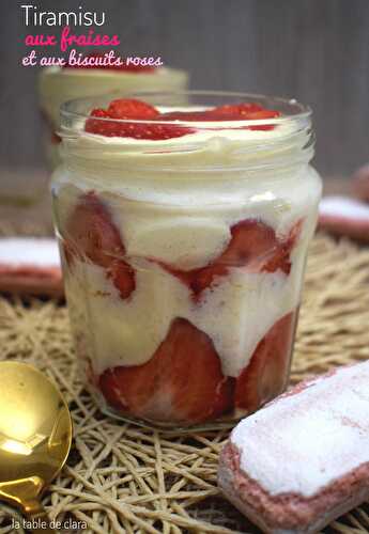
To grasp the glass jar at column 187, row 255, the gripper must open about 9 cm.
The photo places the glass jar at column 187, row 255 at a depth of 26 cm.
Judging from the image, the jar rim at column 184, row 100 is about 7 cm long.
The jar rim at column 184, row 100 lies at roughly 32 cm from the camera.
